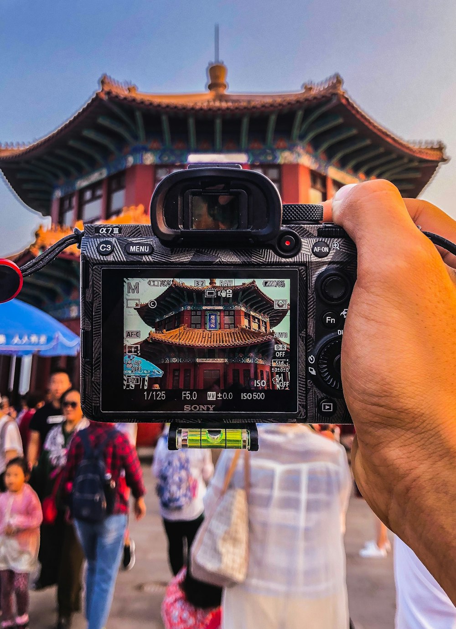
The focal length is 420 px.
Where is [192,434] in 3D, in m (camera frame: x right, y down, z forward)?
(-0.09, 0.32, 1.12)

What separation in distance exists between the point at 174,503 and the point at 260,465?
143cm

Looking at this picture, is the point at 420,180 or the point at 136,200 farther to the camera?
the point at 420,180

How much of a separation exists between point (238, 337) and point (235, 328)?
27mm

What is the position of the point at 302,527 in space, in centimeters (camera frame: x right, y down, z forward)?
(38, 111, 220)

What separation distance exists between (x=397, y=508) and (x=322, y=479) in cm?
151

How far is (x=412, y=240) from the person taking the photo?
913mm

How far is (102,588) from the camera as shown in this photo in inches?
121

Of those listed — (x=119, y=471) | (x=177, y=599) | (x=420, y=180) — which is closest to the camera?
(x=177, y=599)

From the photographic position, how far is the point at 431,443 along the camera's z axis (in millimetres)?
818

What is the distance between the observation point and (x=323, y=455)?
2.35 m

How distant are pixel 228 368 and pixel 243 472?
1.30 metres

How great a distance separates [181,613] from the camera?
2.49 meters

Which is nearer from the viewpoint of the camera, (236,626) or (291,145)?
(236,626)

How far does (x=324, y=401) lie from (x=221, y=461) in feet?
4.38

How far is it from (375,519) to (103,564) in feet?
11.1

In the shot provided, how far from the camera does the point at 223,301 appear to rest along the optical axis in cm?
113

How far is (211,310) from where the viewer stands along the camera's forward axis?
3.71 ft

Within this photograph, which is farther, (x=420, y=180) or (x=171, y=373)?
(x=420, y=180)

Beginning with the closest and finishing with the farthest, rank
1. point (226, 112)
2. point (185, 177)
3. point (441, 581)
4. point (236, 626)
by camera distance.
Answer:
point (441, 581) < point (185, 177) < point (236, 626) < point (226, 112)

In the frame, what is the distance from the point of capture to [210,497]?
2350 mm

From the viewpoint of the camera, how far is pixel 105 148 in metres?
11.8

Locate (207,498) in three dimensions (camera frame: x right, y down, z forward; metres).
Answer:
(-0.11, 1.03, 2.37)
